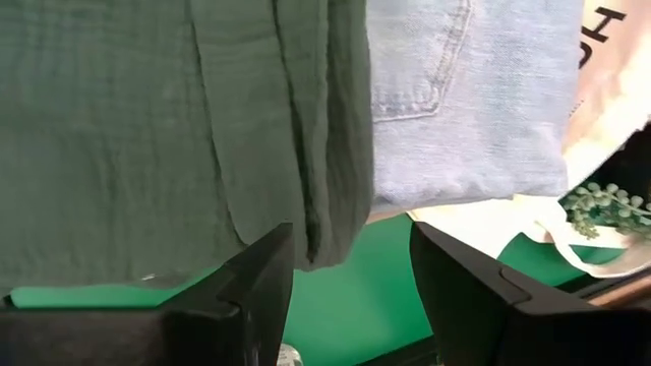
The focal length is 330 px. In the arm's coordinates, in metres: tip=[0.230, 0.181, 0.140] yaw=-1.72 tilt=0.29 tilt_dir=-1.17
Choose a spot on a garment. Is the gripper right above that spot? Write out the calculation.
Garment: at (475, 57)
Where the gripper would land: (317, 196)
Gap right in the image: about 0.110 m
Gap up in the image: about 0.075 m
Image right, in the arm's axes = (cos(yaw), sin(yaw)) = (cos(-1.72), sin(-1.72)) = (-0.149, -0.989)
Image up, in the arm's axes = (-sin(yaw), cos(yaw)) = (0.989, -0.149)
Move = gap right * image right + gap up * image up = 0.110 * (-0.149, -0.989) + 0.075 * (0.989, -0.149) = (0.058, -0.120) m
Goal = tip + move = (0.230, 0.181) + (0.058, -0.120) = (0.288, 0.061) m
Length of the move = sqrt(0.058^2 + (-0.120)^2) = 0.133 m
Lined up (within 0.02 m)? 0.133 >= 0.02, so no
